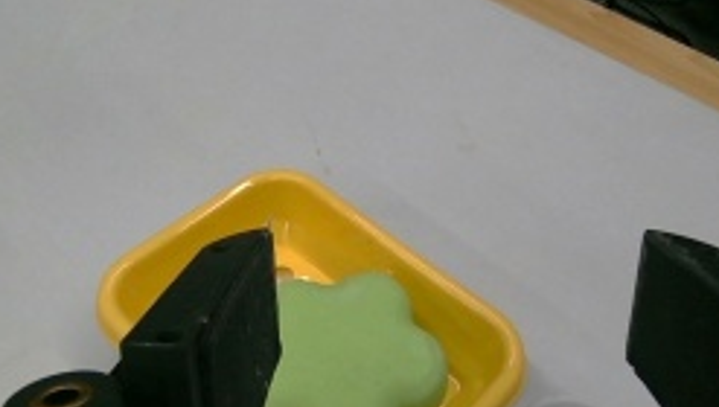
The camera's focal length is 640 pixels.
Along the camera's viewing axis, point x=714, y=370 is 7.6 centimetres out.
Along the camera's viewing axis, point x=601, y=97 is 34.2 centimetres out.
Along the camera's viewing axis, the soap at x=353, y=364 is 18.2 centimetres out.
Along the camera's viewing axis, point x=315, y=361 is 18.3 centimetres out.
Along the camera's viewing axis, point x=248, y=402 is 8.5 centimetres out.
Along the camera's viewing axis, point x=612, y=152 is 31.2 centimetres out.
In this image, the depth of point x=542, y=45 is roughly 37.5 centimetres.
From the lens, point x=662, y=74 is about 38.5 centimetres away.
